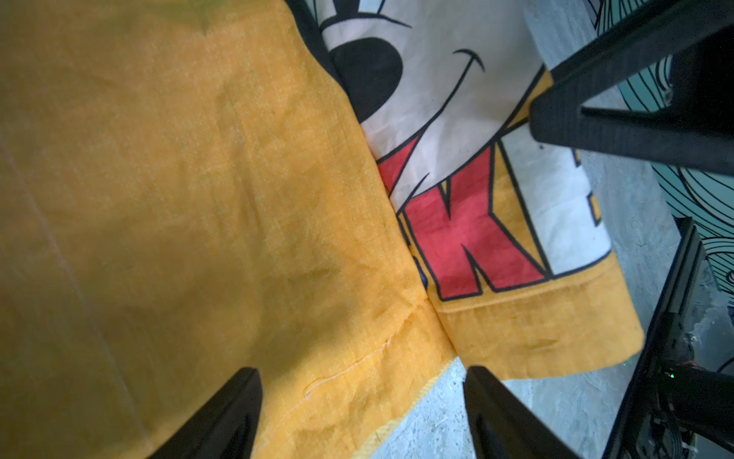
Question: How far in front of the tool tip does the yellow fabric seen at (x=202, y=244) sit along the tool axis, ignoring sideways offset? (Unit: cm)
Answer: around 4 centimeters

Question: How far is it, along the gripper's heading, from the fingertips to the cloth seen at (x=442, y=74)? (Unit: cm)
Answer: around 9 centimeters

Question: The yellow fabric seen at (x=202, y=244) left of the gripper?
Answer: yes

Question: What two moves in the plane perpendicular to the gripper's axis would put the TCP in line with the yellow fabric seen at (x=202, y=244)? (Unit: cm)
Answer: 8 centimeters left; 3 centimeters up

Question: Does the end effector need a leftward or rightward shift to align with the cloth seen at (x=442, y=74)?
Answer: right

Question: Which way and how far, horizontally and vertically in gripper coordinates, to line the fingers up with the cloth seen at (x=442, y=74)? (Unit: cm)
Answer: 4 centimeters right; 10 centimeters up

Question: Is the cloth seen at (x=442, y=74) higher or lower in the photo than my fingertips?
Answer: higher

